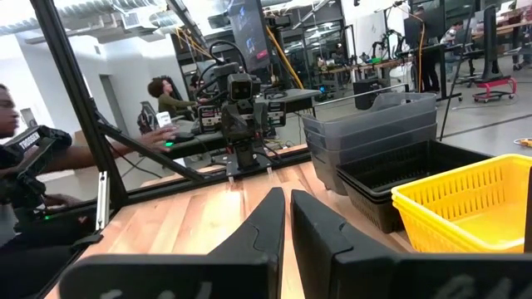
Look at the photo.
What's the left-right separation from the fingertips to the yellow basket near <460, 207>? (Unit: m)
0.272m to the right
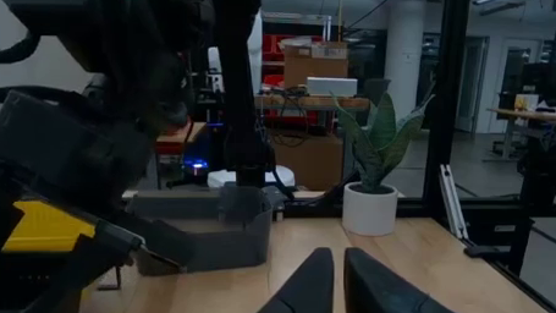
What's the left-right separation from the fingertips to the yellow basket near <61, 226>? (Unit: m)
0.290m to the left
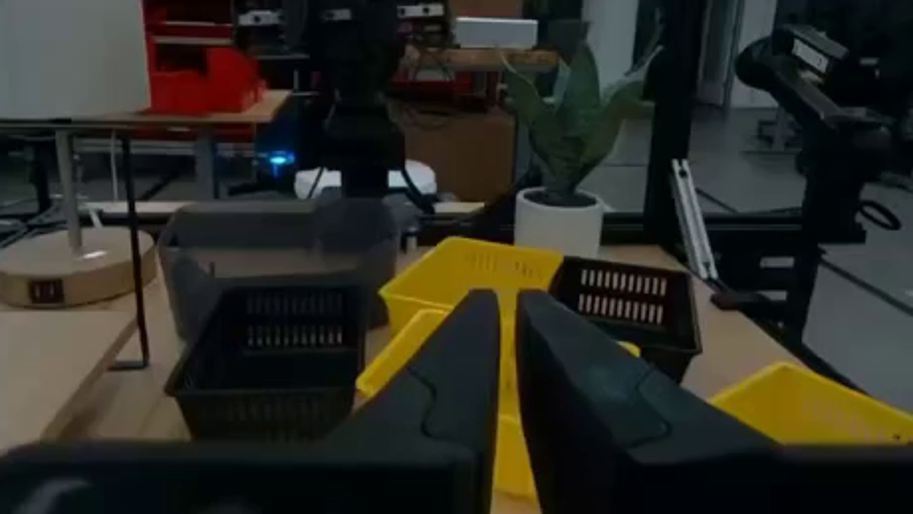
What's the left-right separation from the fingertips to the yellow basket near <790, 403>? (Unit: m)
0.190m to the right
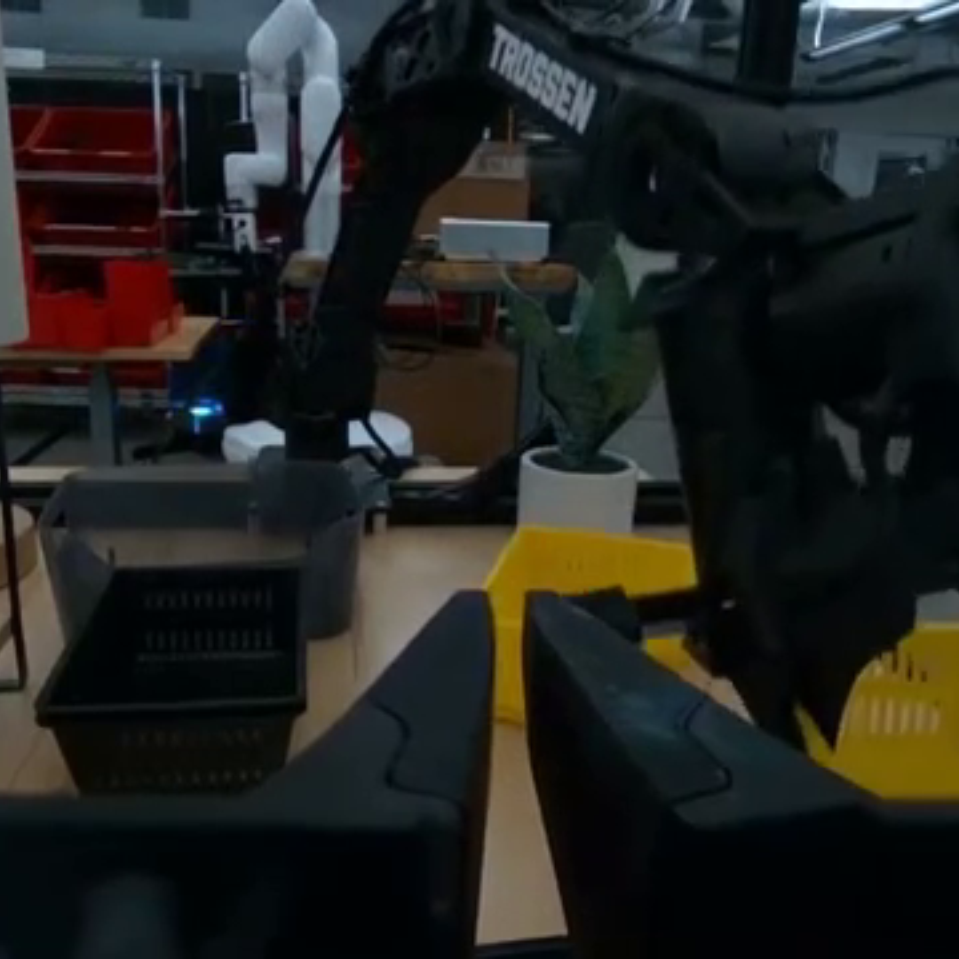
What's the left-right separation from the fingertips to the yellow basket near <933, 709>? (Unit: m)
0.237m to the right
